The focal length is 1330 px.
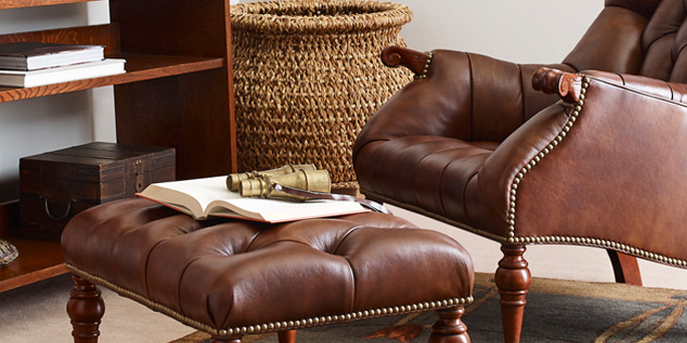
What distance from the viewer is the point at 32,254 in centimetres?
314

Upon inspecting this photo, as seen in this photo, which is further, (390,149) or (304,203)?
(390,149)

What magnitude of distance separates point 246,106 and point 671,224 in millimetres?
1765

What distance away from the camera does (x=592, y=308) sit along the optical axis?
307 cm

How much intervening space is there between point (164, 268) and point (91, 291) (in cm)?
36

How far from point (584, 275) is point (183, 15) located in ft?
4.31

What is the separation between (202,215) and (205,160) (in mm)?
1517

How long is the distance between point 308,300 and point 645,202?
94 centimetres

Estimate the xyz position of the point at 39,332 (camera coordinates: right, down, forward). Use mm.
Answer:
(-678, 359, 2953)

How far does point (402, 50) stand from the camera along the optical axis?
318 centimetres

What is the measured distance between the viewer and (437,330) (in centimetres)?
212

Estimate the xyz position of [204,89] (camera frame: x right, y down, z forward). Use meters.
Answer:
(-0.39, -0.23, 3.70)

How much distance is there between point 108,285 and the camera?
224cm

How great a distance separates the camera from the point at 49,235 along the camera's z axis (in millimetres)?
3298

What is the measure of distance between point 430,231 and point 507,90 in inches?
43.8

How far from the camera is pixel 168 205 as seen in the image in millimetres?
2313

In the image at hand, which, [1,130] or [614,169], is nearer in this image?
[614,169]

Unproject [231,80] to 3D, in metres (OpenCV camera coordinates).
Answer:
(-0.31, -0.25, 3.64)

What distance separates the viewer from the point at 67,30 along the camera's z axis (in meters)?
3.63

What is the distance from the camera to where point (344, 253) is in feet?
6.89

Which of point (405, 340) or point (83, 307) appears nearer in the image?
point (83, 307)

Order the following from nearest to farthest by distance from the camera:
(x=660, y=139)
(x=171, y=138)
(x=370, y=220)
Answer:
(x=370, y=220)
(x=660, y=139)
(x=171, y=138)

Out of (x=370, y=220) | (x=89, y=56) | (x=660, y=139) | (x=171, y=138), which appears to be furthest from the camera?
(x=171, y=138)
